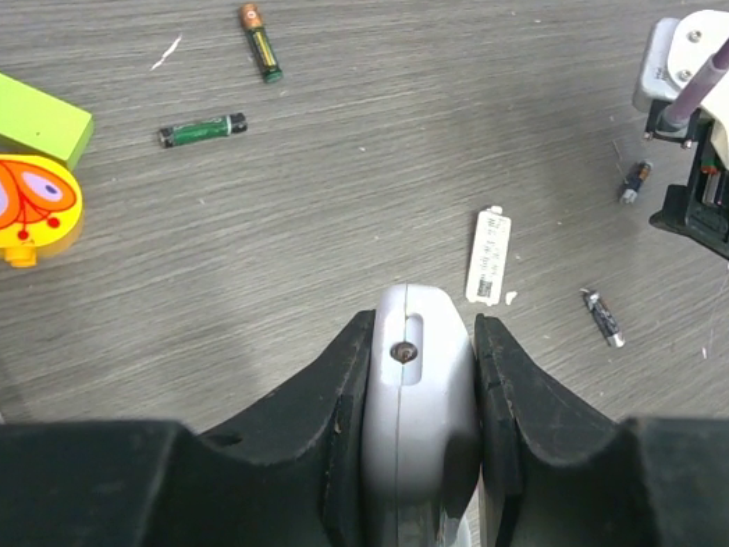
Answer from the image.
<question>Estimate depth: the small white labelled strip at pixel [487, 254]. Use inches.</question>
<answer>Somewhere near 14.7 inches.</answer>
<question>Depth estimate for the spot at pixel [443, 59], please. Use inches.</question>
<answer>About 15.1 inches.</answer>
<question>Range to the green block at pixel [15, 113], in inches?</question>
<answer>The green block at pixel [15, 113] sits about 10.6 inches away.</answer>
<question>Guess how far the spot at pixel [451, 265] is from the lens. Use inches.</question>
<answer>Depth: 14.4 inches.</answer>
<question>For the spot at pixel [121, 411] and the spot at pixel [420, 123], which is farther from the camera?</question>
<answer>The spot at pixel [420, 123] is further away.</answer>
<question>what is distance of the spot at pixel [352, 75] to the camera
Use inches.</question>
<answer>That's 14.1 inches.</answer>
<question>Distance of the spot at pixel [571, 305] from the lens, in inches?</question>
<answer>Roughly 15.6 inches.</answer>
